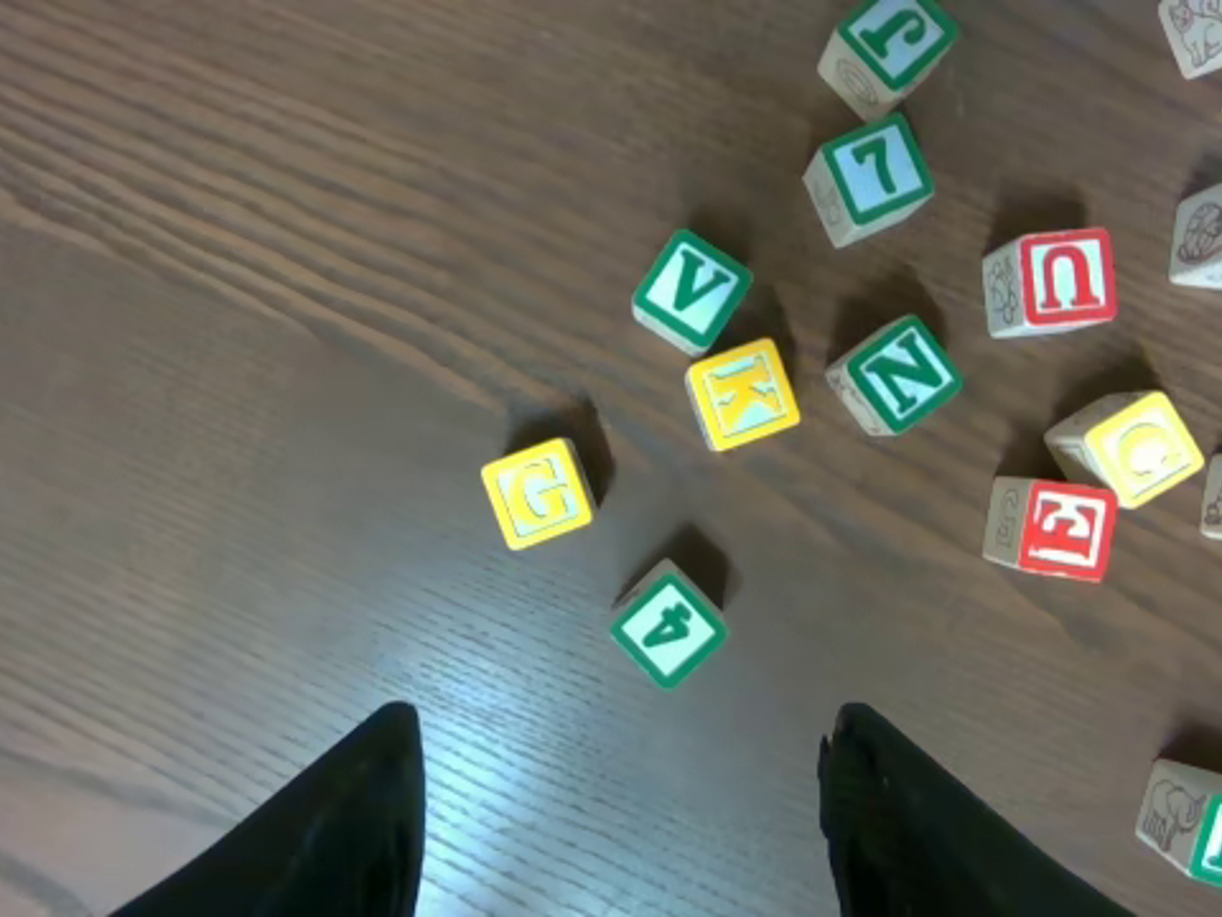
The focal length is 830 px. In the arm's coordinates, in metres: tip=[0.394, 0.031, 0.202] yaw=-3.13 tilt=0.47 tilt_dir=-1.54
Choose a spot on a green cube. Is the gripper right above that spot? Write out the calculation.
Green cube: pixel (670, 632)
Going straight down, the gripper lands at: (619, 558)
Gap right in the image ≈ 0.018 m
Gap up in the image ≈ -0.020 m
Image right, in the arm's axes = (cos(yaw), sin(yaw)) = (cos(-3.13), sin(-3.13)) = (-1.000, -0.012)
Image up, in the arm's axes = (-sin(yaw), cos(yaw)) = (0.012, -1.000)
Move = gap right · image right + gap up · image up = 0.018 · (-1.000, -0.012) + (-0.020) · (0.012, -1.000) = (-0.018, 0.020) m
New position = tip + move = (0.394, 0.031) + (-0.018, 0.020) = (0.376, 0.051) m
Distance to move = √((-0.018)² + 0.020²) = 0.027 m
Lined up (within 0.02 m)? 0.027 ≥ 0.02, so no
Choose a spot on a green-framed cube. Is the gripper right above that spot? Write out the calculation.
Green-framed cube: pixel (698, 281)
Going straight down, the gripper lands at: (619, 558)
Gap right in the image ≈ 0.025 m
Gap up in the image ≈ 0.095 m
Image right, in the arm's axes = (cos(yaw), sin(yaw)) = (cos(-3.13), sin(-3.13)) = (-1.000, -0.012)
Image up, in the arm's axes = (-sin(yaw), cos(yaw)) = (0.012, -1.000)
Move = gap right · image right + gap up · image up = 0.025 · (-1.000, -0.012) + 0.095 · (0.012, -1.000) = (-0.024, -0.095) m
New position = tip + move = (0.394, 0.031) + (-0.024, -0.095) = (0.370, -0.064) m
Distance to move = √((-0.024)² + (-0.095)²) = 0.098 m
Lined up (within 0.02 m)? 0.098 ≥ 0.02, so no
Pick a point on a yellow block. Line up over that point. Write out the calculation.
Yellow block: pixel (535, 480)
Going straight down, the gripper lands at: (619, 558)
Gap right in the image ≈ -0.028 m
Gap up in the image ≈ 0.029 m
Image right, in the arm's axes = (cos(yaw), sin(yaw)) = (cos(-3.13), sin(-3.13)) = (-1.000, -0.012)
Image up, in the arm's axes = (-sin(yaw), cos(yaw)) = (0.012, -1.000)
Move = gap right · image right + gap up · image up = -0.028 · (-1.000, -0.012) + 0.029 · (0.012, -1.000) = (0.028, -0.029) m
New position = tip + move = (0.394, 0.031) + (0.028, -0.029) = (0.422, 0.002) m
Distance to move = √(0.028² + (-0.029)²) = 0.040 m
Lined up before the move (within 0.02 m)? 0.040 ≥ 0.02, so no
